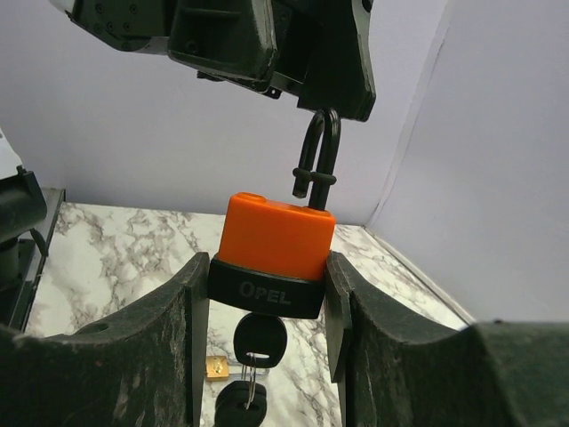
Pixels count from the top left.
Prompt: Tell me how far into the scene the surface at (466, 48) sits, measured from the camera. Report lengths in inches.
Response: Approx. 30.0 inches.

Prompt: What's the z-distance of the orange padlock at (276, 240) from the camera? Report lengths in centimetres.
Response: Approx. 13.0 centimetres.

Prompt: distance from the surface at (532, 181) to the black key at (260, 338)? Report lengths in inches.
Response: Approx. 26.4 inches.

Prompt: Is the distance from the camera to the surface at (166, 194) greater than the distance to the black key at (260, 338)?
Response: Yes.

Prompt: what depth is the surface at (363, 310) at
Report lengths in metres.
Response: Approx. 0.084 metres.

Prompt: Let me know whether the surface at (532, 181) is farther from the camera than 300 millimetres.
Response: Yes.

